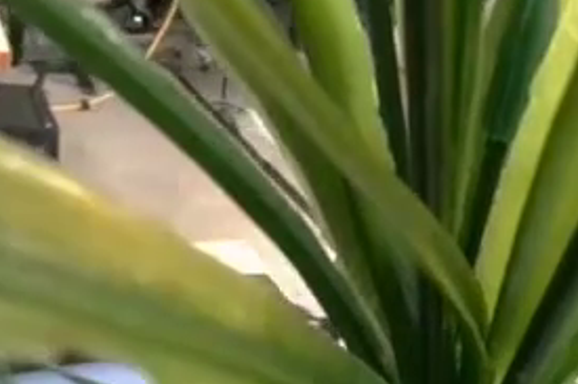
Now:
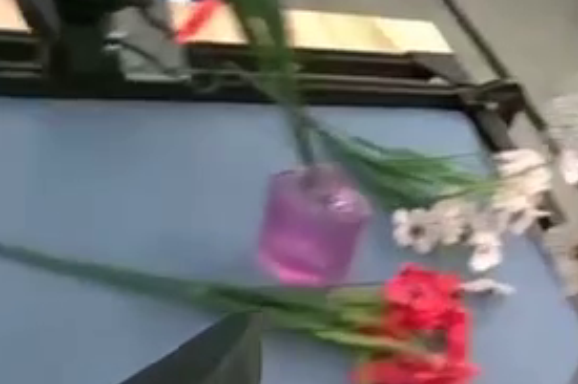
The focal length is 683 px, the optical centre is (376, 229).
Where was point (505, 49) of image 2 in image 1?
hidden
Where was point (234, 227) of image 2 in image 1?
out of view
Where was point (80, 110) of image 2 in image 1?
out of view
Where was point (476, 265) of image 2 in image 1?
out of view
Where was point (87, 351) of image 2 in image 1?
out of view
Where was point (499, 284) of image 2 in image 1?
out of view
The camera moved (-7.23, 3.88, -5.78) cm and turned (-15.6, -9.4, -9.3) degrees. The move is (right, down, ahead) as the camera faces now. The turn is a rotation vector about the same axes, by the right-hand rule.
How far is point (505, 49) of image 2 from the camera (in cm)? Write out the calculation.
Same point in image 1: hidden, so can't triangulate
Depth by eye ≈ 273.8 cm
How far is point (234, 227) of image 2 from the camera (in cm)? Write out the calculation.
Same point in image 1: out of view, so can't triangulate
Depth by eye ≈ 50.3 cm
